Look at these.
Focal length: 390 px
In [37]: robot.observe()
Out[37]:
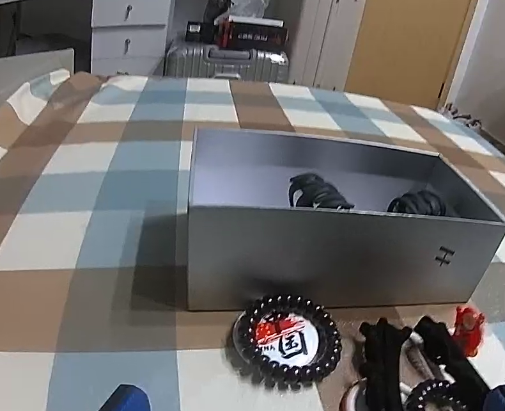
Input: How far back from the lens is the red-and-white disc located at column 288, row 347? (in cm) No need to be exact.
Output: 18 centimeters
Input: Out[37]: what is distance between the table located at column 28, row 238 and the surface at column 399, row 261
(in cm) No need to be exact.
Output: 24 centimeters
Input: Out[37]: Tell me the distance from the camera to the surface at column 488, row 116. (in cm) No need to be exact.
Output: 205 centimeters
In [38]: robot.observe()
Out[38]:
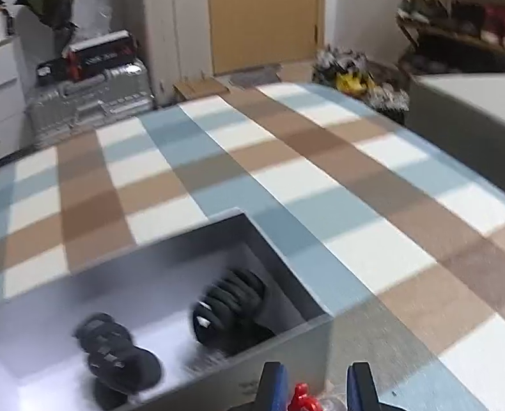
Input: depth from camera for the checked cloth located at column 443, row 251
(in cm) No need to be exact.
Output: 28 centimeters
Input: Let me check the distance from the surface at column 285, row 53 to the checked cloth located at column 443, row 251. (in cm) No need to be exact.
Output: 234 centimeters
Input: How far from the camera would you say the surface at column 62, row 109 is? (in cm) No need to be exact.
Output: 129 centimeters
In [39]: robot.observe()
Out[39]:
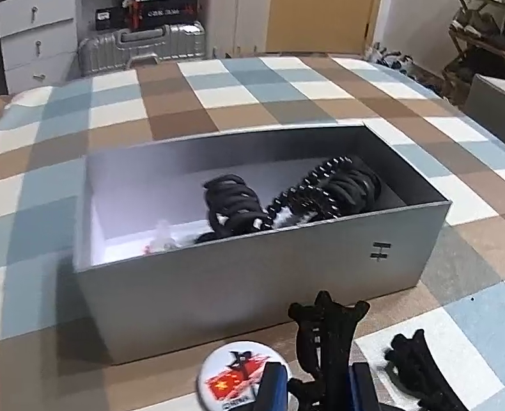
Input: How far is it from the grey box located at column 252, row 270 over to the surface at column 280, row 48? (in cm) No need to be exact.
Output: 234 centimeters
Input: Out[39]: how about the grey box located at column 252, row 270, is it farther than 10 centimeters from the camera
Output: Yes
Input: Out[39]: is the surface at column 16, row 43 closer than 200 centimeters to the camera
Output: Yes
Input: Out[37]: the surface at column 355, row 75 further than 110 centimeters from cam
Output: Yes
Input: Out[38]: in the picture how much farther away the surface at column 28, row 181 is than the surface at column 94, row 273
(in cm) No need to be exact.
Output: 24 centimeters
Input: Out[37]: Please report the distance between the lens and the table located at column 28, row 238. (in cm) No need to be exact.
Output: 24 centimeters
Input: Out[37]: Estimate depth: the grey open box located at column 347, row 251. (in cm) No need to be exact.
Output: 19 centimeters
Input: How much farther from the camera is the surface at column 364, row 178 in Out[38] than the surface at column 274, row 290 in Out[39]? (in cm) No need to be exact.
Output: 20 centimeters
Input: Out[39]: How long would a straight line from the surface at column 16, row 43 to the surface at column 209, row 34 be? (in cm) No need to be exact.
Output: 83 centimeters
